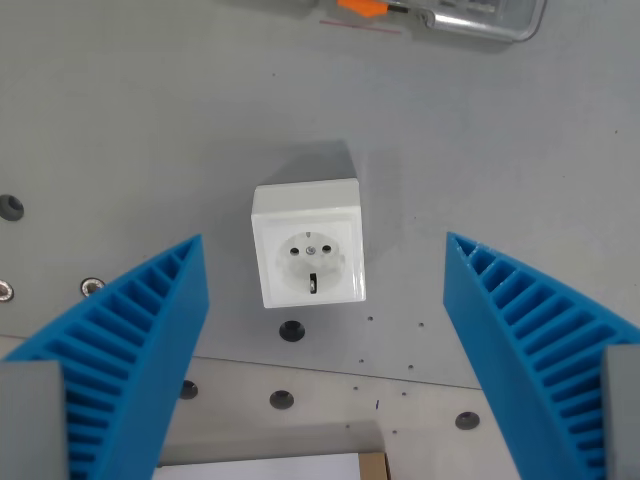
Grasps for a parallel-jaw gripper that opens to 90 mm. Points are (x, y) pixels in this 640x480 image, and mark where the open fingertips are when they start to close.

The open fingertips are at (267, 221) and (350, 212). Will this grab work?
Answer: No

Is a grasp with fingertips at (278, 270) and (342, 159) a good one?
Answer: No

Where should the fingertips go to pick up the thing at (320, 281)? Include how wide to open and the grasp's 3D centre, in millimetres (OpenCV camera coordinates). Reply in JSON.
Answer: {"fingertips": [[244, 241], [378, 231]], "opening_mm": 83, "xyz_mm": [-7, -6, 371]}

